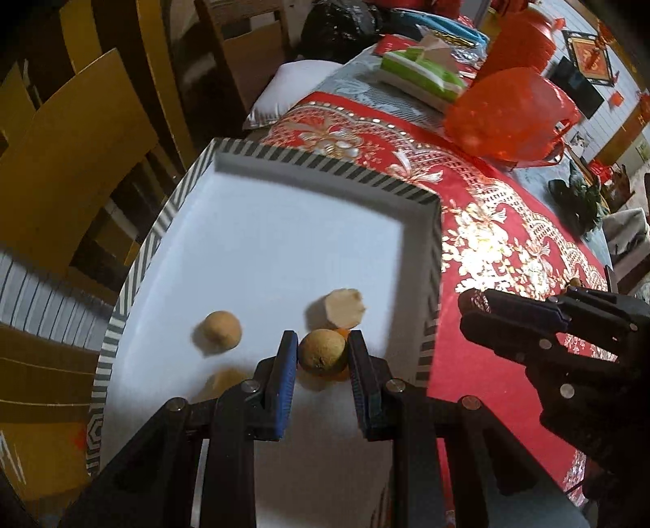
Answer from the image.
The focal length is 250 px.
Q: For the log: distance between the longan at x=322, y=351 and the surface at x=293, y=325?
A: About 0.077 meters.
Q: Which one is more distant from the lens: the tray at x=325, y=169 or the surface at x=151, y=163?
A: The surface at x=151, y=163.
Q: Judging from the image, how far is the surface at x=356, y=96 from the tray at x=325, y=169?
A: About 0.228 meters.
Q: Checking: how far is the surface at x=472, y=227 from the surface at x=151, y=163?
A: About 0.674 meters.
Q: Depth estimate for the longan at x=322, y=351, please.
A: About 0.107 meters.
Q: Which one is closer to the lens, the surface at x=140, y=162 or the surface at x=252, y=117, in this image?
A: The surface at x=140, y=162.
